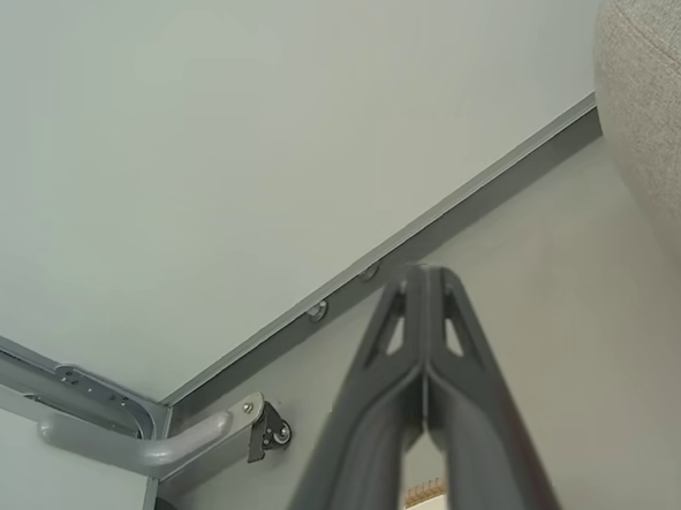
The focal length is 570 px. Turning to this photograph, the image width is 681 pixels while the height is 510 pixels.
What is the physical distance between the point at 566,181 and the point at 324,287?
35.8cm

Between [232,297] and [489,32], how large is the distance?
0.481 metres

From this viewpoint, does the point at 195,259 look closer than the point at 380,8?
No

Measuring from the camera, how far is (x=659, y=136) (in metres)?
0.268

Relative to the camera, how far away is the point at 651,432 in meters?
0.467

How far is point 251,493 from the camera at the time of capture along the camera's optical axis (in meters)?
0.792

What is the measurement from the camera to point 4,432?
71.3 centimetres

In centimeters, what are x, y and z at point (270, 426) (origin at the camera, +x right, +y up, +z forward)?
(-9.0, -22.7, 77.0)

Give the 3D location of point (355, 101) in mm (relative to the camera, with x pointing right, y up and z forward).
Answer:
(18, 172, 628)

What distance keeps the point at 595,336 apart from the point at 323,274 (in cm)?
37.2

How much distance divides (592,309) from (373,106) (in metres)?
0.326

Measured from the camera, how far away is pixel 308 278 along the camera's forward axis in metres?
0.793

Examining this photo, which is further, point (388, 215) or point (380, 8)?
point (388, 215)

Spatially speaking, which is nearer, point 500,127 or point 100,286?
point 500,127

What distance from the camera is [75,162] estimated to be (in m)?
0.655

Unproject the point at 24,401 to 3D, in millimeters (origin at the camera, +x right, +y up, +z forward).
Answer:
(-393, -183, 755)

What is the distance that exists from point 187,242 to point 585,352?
1.614 feet

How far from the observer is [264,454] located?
750 mm

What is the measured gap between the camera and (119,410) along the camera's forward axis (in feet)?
2.986

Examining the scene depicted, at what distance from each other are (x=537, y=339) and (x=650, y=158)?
0.349 meters

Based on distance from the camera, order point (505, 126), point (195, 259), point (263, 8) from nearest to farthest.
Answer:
1. point (263, 8)
2. point (505, 126)
3. point (195, 259)

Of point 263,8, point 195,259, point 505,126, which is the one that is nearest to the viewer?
point 263,8

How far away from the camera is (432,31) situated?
58.2 cm
